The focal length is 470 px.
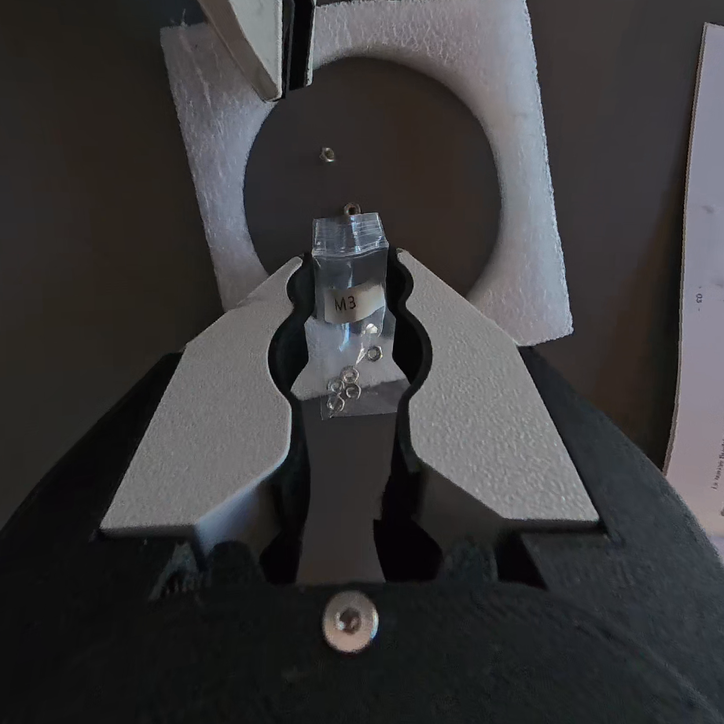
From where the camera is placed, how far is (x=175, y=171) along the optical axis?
5.55 inches

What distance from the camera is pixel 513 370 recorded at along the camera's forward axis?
0.297 feet

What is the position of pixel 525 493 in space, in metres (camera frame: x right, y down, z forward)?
(0.024, 0.018, 0.071)

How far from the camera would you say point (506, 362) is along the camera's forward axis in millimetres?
92

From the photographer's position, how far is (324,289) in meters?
0.131

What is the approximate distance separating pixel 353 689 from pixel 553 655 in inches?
0.81

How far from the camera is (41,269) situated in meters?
0.141

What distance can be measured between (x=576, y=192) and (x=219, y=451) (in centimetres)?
15.9

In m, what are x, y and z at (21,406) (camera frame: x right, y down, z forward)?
(-0.107, 0.012, 0.149)

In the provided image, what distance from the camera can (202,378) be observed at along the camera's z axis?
89 mm

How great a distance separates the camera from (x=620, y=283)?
0.180m

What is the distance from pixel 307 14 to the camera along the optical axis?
4.39 inches

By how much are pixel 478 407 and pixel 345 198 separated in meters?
0.098

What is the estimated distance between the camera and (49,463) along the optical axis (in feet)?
0.508

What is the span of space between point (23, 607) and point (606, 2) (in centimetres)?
22.7

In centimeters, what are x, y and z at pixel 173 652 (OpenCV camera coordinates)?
(-1.9, 2.9, 5.3)
